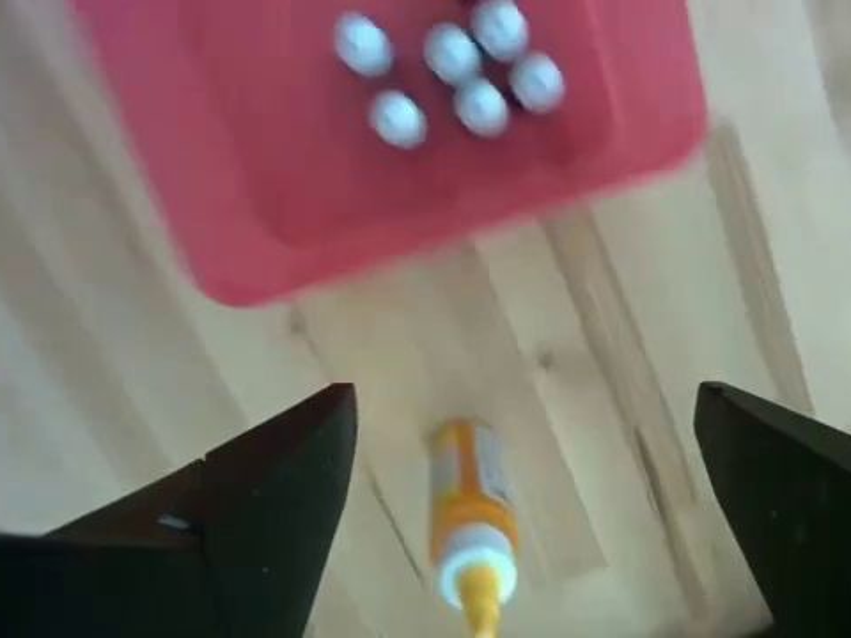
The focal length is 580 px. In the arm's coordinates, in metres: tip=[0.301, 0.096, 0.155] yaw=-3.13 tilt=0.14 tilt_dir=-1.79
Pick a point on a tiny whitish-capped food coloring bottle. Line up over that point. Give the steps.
Tiny whitish-capped food coloring bottle: at (472, 507)
Where the gripper would land: (500, 281)
Gap right in the image ≈ -0.013 m
Gap up in the image ≈ -0.074 m
Image right, in the arm's axes = (cos(yaw), sin(yaw)) = (cos(-3.13), sin(-3.13)) = (-1.000, -0.012)
Image up, in the arm's axes = (-sin(yaw), cos(yaw)) = (0.012, -1.000)
Move = gap right × image right + gap up × image up = -0.013 × (-1.000, -0.012) + (-0.074) × (0.012, -1.000) = (0.012, 0.074) m
Goal = tip + move = (0.301, 0.096) + (0.012, 0.074) = (0.313, 0.170) m
Distance to move = √(0.012² + 0.074²) = 0.075 m
Lined up before the move (within 0.02 m)? 0.075 ≥ 0.02, so no
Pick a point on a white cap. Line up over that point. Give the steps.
White cap: at (507, 32)
Where the gripper would land: (500, 281)
Gap right in the image ≈ 0.000 m
Gap up in the image ≈ 0.098 m
Image right, in the arm's axes = (cos(yaw), sin(yaw)) = (cos(-3.13), sin(-3.13)) = (-1.000, -0.012)
Image up, in the arm's axes = (-sin(yaw), cos(yaw)) = (0.012, -1.000)
Move = gap right × image right + gap up × image up = 0.000 × (-1.000, -0.012) + 0.098 × (0.012, -1.000) = (0.001, -0.098) m
Goal = tip + move = (0.301, 0.096) + (0.001, -0.098) = (0.302, -0.002) m
Distance to move = √(0.001² + (-0.098)²) = 0.098 m
Lined up before the move (within 0.02 m)? 0.098 ≥ 0.02, so no
